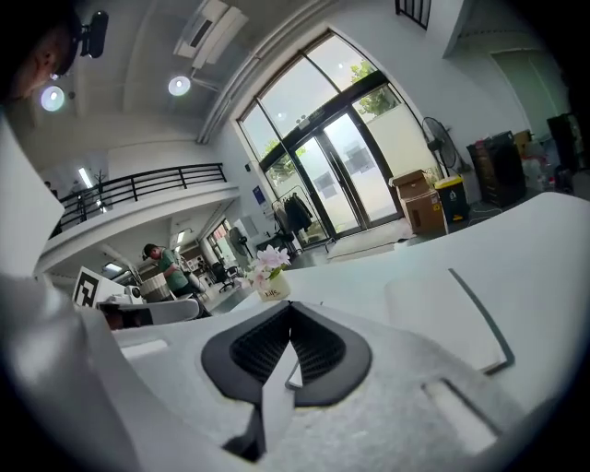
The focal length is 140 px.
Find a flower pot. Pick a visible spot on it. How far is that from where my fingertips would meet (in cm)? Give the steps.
Where the fingertips would meet: at (283, 298), depth ≈ 10.7 cm
Flower pot: at (279, 289), depth ≈ 45.0 cm
Ahead = object depth - fingertip depth = 45.0 - 10.7 = 34.3 cm
Right of the fingertips ≈ -3.5 cm
Down from the fingertips ≈ 13.6 cm
Distance = √(ahead² + right² + down²) = √(34.3² + (-3.5)² + 13.6²) = 37.1 cm
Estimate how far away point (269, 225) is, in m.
3.780
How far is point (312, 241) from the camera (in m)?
3.653
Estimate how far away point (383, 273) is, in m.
0.309
